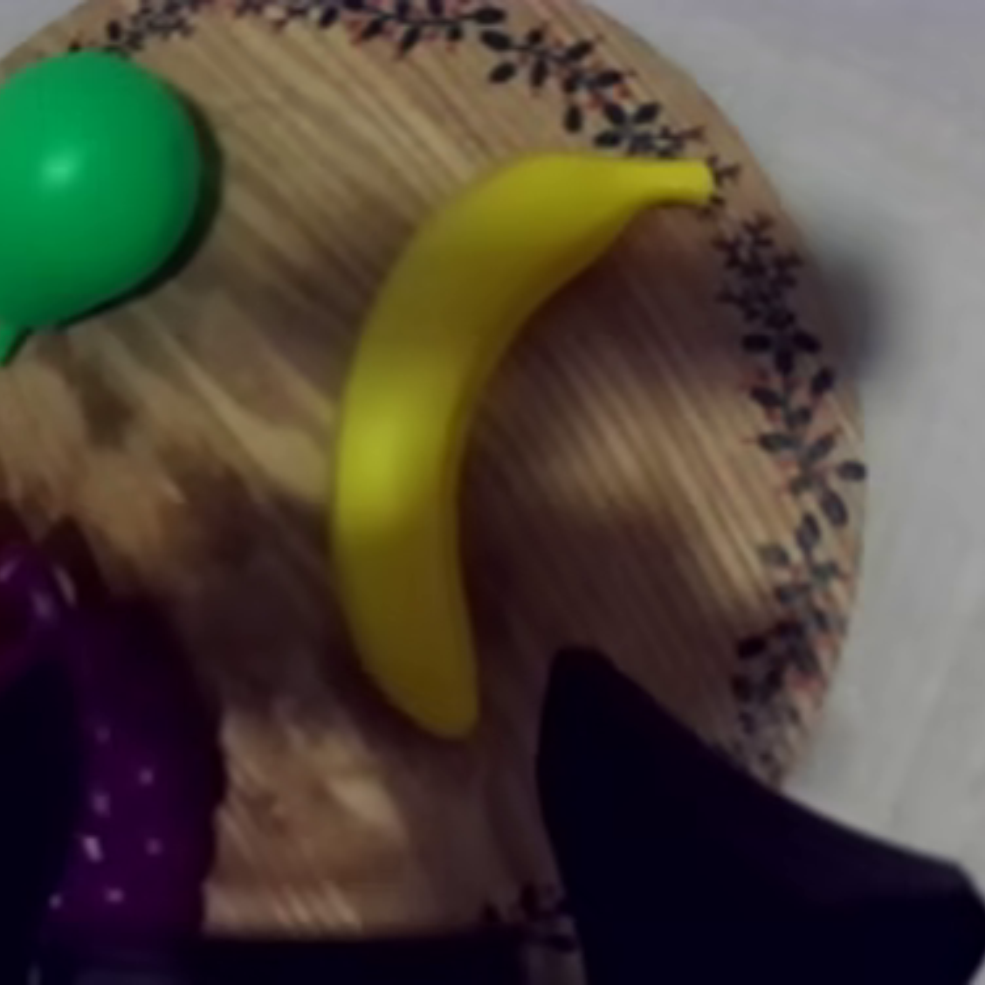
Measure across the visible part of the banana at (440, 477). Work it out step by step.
True span ≈ 12.8 cm
Edges: (361, 658), (584, 152)
Span in pixels = √((584 - 361)² + (658 - 152)²) = 553 px
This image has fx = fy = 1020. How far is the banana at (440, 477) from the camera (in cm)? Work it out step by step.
Distance = focal length × true span / span in pixels = 1020 × 12.8 / 553 = 23.6 cm
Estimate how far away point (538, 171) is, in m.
0.221
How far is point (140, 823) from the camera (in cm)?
22.5
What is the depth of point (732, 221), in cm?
23.0
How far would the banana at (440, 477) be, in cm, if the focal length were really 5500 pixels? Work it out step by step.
Distance = focal length × true span / span in pixels = 5500 × 12.8 / 553 = 127.3 cm
